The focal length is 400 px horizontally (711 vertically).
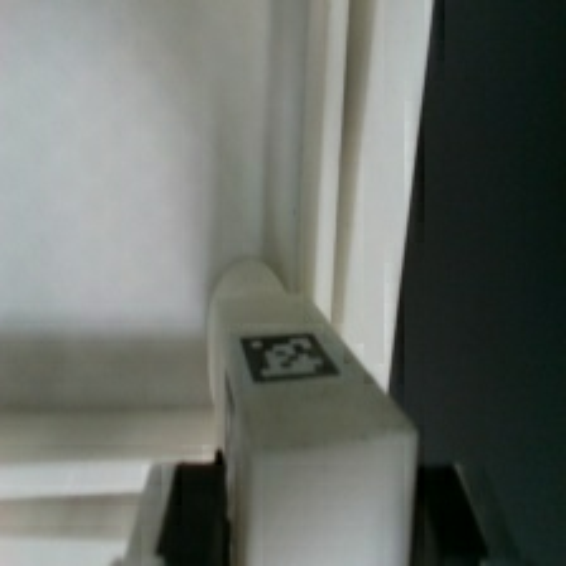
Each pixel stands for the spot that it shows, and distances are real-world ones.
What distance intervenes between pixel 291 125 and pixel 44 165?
0.288 feet

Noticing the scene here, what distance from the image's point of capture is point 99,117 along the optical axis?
0.140 meters

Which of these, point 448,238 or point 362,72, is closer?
point 362,72

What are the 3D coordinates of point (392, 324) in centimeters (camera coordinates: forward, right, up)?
(14.8, 3.9, -1.0)

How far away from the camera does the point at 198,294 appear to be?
0.154m

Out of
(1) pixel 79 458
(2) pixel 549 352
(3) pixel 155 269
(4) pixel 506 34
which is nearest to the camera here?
(1) pixel 79 458

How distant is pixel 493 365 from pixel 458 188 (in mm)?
54

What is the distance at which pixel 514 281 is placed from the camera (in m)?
0.189

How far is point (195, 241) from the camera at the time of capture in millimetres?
152

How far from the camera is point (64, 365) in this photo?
0.478 feet

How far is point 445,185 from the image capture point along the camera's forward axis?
0.175 m

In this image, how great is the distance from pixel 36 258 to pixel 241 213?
0.236 feet

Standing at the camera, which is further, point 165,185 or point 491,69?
point 491,69

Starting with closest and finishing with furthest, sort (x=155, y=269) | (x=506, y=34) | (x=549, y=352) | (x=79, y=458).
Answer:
(x=79, y=458) < (x=155, y=269) < (x=506, y=34) < (x=549, y=352)

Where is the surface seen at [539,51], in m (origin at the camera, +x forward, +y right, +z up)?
(0.178, 0.112, 0.057)

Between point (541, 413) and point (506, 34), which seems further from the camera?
point (541, 413)

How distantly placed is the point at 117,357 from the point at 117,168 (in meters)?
0.040

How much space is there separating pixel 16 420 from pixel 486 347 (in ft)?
0.638

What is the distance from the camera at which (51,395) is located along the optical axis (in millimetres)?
145

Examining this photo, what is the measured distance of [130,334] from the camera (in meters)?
0.150

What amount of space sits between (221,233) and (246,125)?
25 millimetres

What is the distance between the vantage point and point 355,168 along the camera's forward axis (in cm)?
13.8

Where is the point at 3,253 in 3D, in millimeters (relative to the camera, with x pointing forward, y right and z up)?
(137, -97, 5)
